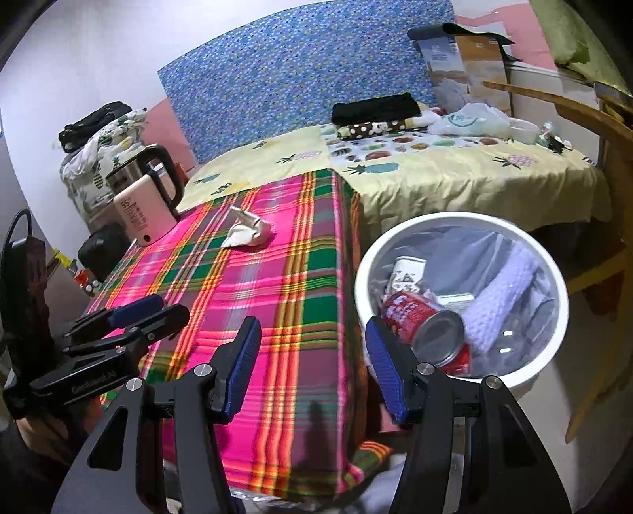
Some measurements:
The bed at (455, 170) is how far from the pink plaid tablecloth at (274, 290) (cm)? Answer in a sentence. I'd say 58.8 cm.
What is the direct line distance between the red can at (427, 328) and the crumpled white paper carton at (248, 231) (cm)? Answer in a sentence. The distance is about 29.0 cm.
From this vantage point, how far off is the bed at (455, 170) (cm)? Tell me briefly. About 54.8 cm.
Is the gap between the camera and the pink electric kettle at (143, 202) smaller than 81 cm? yes
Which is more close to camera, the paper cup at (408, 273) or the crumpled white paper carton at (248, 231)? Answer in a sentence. The paper cup is closer to the camera.
